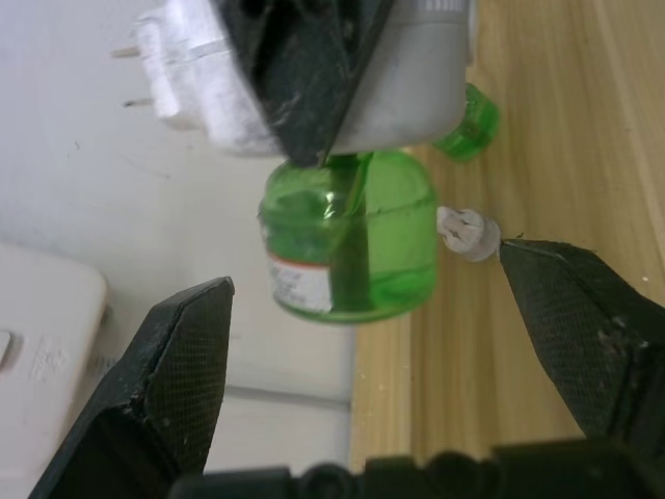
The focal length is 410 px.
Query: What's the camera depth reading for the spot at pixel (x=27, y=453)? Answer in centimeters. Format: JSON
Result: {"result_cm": 15.7}
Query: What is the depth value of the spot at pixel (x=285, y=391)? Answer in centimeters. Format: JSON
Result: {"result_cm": 30.2}
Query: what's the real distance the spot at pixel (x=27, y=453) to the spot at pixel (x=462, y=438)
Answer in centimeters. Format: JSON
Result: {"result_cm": 19.4}
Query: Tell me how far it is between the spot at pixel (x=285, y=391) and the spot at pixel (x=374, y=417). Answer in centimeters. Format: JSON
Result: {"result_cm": 7.9}
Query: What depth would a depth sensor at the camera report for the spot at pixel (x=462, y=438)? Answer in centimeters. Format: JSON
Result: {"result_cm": 20.8}
